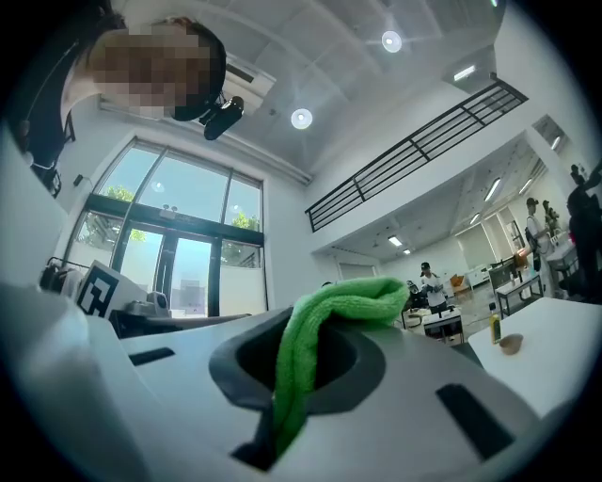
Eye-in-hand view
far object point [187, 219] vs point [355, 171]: Point [355, 171]
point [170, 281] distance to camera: 1.62 meters
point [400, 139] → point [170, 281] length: 4.93 meters
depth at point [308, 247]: 3.52 meters
